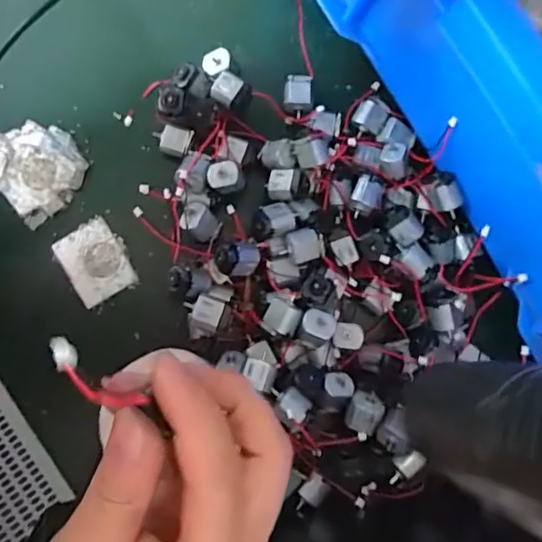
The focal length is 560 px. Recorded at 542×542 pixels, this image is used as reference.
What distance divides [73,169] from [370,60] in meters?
0.20

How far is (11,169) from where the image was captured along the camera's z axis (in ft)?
1.12

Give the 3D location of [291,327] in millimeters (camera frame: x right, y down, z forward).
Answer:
(11, 31, 323)

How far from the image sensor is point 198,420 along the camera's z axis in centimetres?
16.4

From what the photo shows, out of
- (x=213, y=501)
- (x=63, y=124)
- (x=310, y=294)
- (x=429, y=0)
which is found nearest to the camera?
(x=213, y=501)

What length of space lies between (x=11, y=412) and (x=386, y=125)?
0.29 meters

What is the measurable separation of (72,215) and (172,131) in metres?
0.08

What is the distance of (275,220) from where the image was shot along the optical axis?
333mm

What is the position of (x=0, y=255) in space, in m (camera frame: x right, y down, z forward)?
(-0.166, -0.011, 0.338)

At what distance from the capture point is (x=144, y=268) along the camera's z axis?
34.9 cm

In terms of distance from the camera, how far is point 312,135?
0.34 m

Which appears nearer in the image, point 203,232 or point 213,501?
point 213,501

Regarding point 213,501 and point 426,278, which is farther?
point 426,278

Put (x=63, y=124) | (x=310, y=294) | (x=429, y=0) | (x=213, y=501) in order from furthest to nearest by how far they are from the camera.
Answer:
1. (x=63, y=124)
2. (x=310, y=294)
3. (x=429, y=0)
4. (x=213, y=501)

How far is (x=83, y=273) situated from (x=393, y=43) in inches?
9.20

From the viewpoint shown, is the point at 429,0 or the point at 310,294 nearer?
the point at 429,0

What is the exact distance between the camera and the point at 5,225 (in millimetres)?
340

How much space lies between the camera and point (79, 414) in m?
0.34

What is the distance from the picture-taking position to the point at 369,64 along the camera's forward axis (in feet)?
1.21

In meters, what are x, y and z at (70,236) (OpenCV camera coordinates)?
(-0.125, -0.023, 0.345)

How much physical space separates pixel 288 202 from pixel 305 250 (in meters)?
0.03

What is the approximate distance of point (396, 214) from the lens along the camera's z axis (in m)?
0.34
